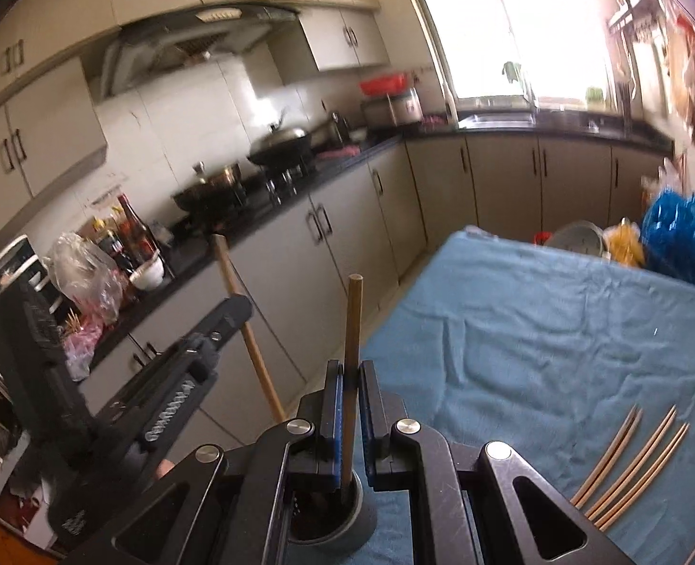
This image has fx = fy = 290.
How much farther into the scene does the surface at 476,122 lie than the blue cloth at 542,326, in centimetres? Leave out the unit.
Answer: 94
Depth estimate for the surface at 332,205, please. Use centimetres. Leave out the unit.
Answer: 116
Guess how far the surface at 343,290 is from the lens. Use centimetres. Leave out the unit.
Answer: 131
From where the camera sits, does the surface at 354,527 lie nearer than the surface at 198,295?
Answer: yes
